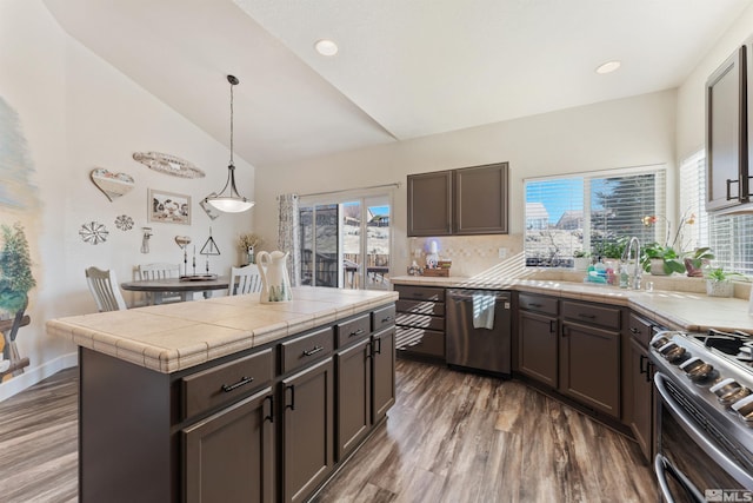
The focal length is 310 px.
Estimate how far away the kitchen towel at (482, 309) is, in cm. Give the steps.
Opposite edges: (484, 293), (484, 329)
True size ≈ 33.7 cm
Apparent size = 329 − 293 = 36 px
Depth = focal length × true size ÷ apparent size = 310 × 33.7 ÷ 36 = 290.2 cm
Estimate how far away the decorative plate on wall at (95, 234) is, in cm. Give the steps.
Opposite edges: (78, 233), (109, 233)
True size ≈ 35.1 cm
Apparent size = 109 − 78 = 31 px
Depth = focal length × true size ÷ apparent size = 310 × 35.1 ÷ 31 = 351.0 cm
